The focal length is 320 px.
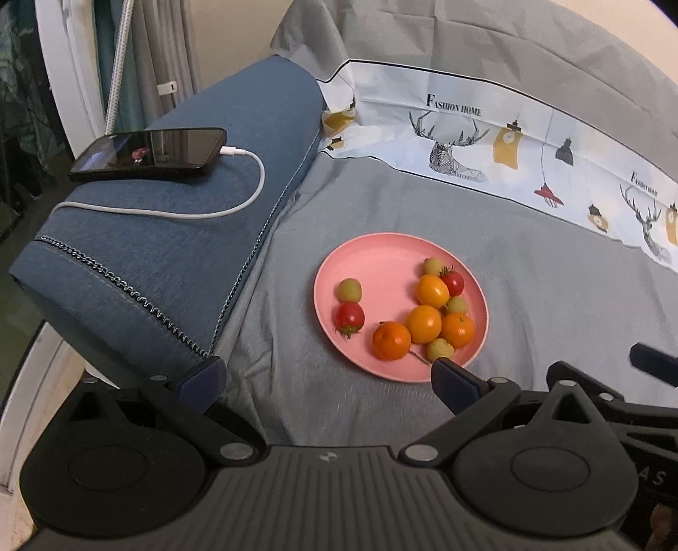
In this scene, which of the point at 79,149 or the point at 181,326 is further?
the point at 79,149

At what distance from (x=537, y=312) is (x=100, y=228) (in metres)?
0.486

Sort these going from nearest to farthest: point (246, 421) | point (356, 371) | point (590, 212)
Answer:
point (246, 421)
point (356, 371)
point (590, 212)

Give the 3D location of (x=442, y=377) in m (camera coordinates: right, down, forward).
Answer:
(0.048, 0.040, 0.126)

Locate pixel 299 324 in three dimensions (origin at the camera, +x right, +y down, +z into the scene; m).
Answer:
(-0.032, 0.041, 0.317)

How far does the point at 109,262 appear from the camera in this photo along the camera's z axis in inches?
7.19

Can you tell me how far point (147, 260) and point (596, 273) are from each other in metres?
0.636

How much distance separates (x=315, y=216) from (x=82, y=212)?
295 mm

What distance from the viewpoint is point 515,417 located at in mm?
80

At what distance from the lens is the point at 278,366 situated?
0.937 ft

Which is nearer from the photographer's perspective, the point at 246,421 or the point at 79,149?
the point at 246,421

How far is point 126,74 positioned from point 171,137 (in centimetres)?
54.3

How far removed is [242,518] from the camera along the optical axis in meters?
0.041

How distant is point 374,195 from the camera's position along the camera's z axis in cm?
47.8

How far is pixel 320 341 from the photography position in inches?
12.21

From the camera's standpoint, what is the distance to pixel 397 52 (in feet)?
1.665

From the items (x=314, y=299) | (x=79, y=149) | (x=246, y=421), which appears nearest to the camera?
(x=246, y=421)

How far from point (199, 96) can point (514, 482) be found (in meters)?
0.496

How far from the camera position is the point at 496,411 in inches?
2.91

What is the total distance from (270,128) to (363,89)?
32.5 cm

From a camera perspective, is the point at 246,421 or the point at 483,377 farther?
the point at 483,377

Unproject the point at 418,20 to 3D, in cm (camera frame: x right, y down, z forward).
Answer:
(17.7, -53.5, 45.5)

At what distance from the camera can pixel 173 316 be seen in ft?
0.694
